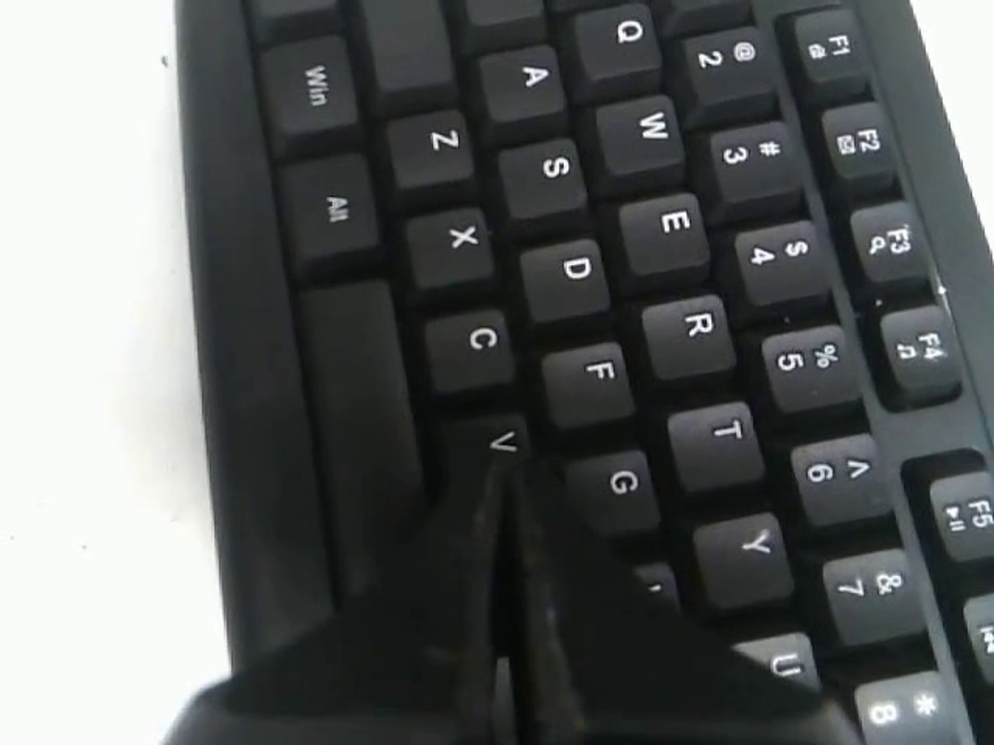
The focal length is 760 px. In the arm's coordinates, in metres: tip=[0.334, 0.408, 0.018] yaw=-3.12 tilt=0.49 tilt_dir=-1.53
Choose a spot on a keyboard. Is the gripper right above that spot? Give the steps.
Keyboard: pixel (668, 233)
Going straight down, the gripper lands at: (504, 550)
Gap right in the picture ≈ 0.028 m
Gap up in the picture ≈ 0.054 m
Picture right, in the arm's axes = (cos(yaw), sin(yaw)) = (cos(-3.12), sin(-3.12)) = (-1.000, -0.022)
Picture up, in the arm's axes = (-sin(yaw), cos(yaw)) = (0.022, -1.000)
Move = gap right × picture right + gap up × picture up = 0.028 × (-1.000, -0.022) + 0.054 × (0.022, -1.000) = (-0.027, -0.055) m
Target = tip + move = (0.334, 0.408) + (-0.027, -0.055) = (0.307, 0.353) m
Length of the move = √((-0.027)² + (-0.055)²) = 0.061 m
Lined up (within 0.02 m)? 0.061 ≥ 0.02, so no
